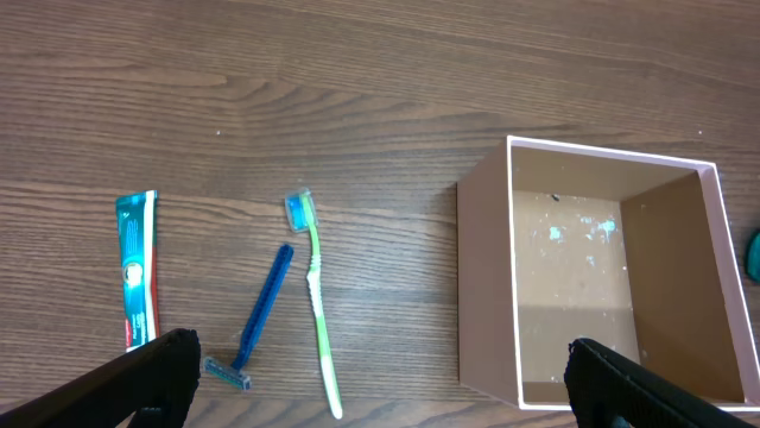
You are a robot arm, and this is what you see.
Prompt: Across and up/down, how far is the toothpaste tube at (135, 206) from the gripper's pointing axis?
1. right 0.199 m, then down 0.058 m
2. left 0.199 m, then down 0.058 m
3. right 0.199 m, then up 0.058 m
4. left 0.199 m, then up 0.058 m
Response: 2.

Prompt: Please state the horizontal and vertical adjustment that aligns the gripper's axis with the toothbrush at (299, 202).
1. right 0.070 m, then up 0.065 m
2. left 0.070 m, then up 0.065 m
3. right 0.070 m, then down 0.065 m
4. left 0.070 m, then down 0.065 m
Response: 4.

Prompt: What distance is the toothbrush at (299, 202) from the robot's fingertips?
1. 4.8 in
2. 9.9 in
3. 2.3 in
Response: 2.

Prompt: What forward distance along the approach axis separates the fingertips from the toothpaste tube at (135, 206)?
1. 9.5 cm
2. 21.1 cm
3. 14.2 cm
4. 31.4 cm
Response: 2.

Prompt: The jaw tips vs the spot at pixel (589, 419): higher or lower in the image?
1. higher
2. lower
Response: 1.

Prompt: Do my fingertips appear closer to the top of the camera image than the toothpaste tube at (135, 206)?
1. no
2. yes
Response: 1.

